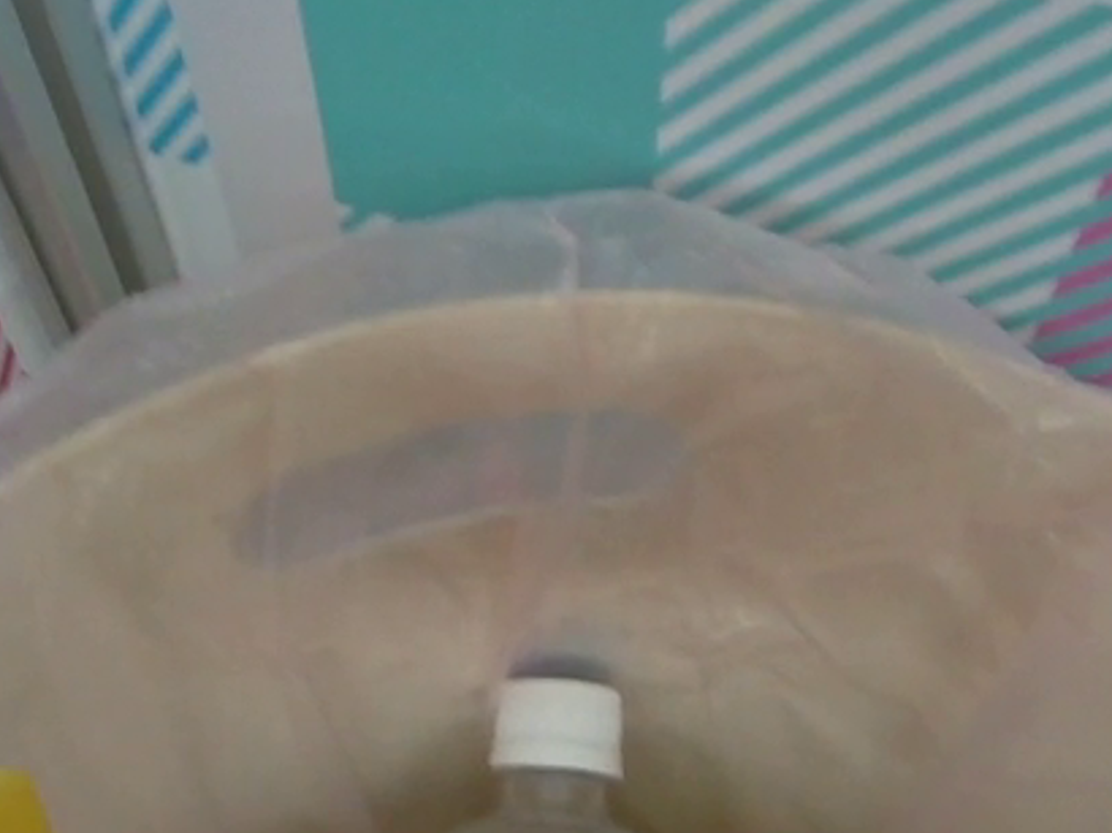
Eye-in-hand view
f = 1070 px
Edge to edge, how wide is the white cap near (554, 723)?
Answer: about 2.0 centimetres
What's the real length of the white cap near (554, 723), longest dimension?
Answer: about 2.9 centimetres
The white cap near (554, 723) is how far from the camera?
Answer: about 24.5 centimetres
From where this photo was taken, how far away is the bin near (904, 582)?
Answer: about 22.0 centimetres
Quick check: how far is the bin near (904, 582) from the white cap near (554, 723)?
Answer: about 8.5 centimetres
